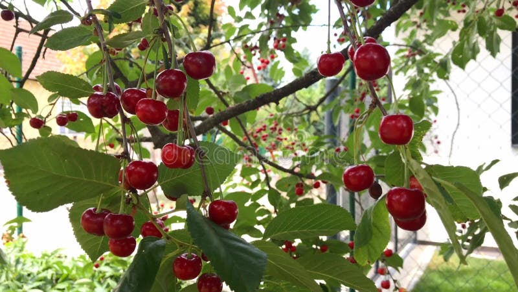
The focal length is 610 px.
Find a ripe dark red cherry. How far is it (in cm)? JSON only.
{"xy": [405, 203], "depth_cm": 32.3}
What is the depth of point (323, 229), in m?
0.38
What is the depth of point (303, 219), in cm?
37.3
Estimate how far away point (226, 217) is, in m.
0.33
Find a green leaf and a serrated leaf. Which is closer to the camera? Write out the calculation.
Green leaf: at (437, 204), depth ≈ 27.9 cm
Serrated leaf: at (309, 222), depth ≈ 37.5 cm
Compare the depths: 27.9 < 37.5
Closer: green leaf
